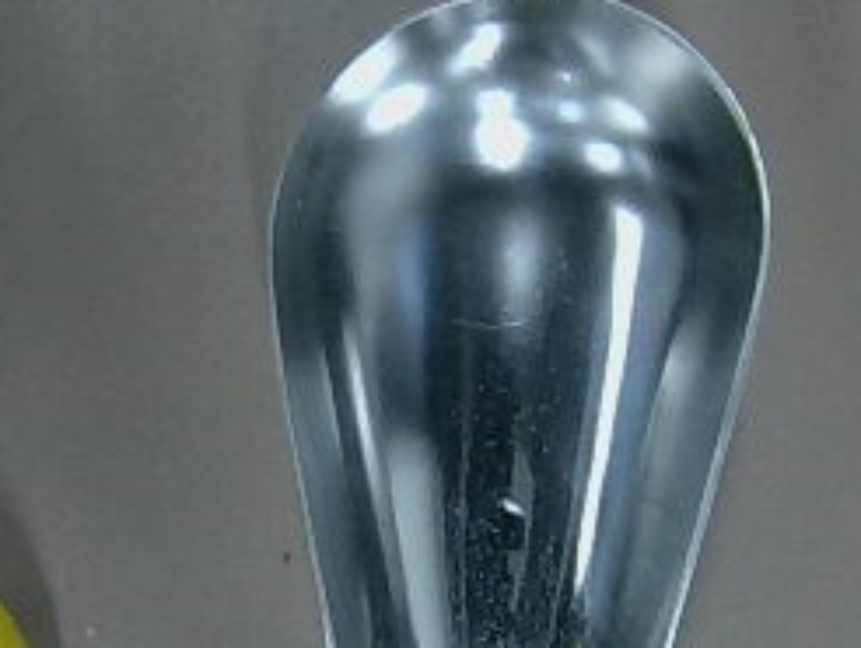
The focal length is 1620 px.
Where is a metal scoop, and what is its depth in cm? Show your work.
Pixel: (519, 197)
Edge pixels: (274, 218), (764, 218)
Size in the image = 764 - 274 = 490 px
Real size ≈ 9.5 cm
Depth = focal length * real size / size in the image = 1620 * 9.5 / 490 = 31.4 cm
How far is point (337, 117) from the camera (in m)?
0.31
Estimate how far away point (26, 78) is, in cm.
34.8
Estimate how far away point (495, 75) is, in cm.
30.3
